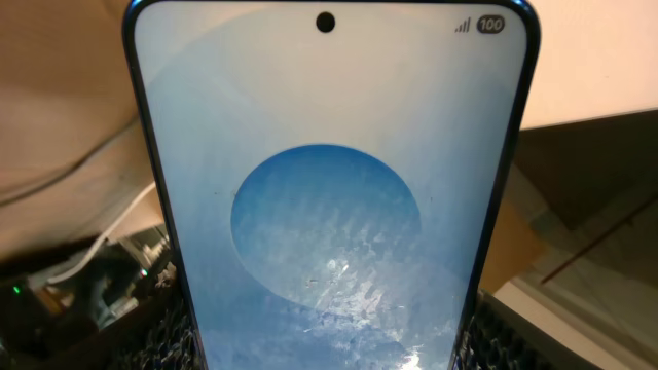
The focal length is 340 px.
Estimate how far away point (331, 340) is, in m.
0.09
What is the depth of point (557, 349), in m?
0.07
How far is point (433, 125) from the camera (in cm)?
6.8
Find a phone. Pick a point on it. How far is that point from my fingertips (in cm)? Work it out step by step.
Where the fingertips would meet: at (328, 303), depth ≈ 9.5 cm
Phone: at (332, 109), depth ≈ 6.7 cm
Ahead = object depth - fingertip depth = 6.7 - 9.5 = -2.8 cm
Right of the fingertips ≈ 0.1 cm
Down from the fingertips ≈ -4.9 cm
Straight-line distance = √(ahead² + right² + down²) = √((-2.8)² + 0.1² + (-4.9)²) = 5.6 cm
